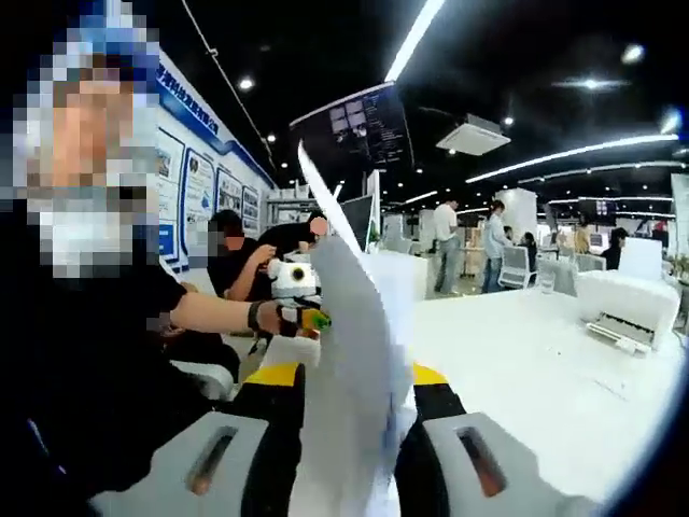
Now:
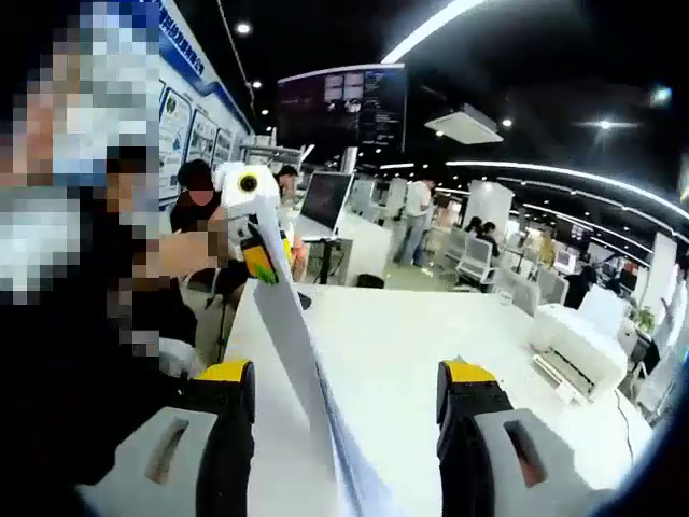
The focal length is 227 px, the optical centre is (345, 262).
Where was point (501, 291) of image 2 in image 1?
[541, 281]
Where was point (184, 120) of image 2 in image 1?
[209, 178]
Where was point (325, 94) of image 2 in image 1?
[333, 126]
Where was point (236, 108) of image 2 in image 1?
[256, 164]
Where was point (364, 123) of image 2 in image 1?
[373, 145]
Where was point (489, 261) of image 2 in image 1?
[528, 265]
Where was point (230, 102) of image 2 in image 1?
[250, 159]
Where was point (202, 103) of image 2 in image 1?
[223, 162]
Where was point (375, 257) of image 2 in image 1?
[415, 286]
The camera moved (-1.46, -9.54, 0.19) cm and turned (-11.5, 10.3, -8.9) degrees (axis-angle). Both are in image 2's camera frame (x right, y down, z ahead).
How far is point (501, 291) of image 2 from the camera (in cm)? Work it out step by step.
In image 1: (541, 281)
Lens distortion: too large to triangulate
Estimated depth ≈ 89.2 cm
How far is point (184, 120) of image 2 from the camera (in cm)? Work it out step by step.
In image 1: (209, 178)
Lens distortion: too large to triangulate
Estimated depth ≈ 158.8 cm
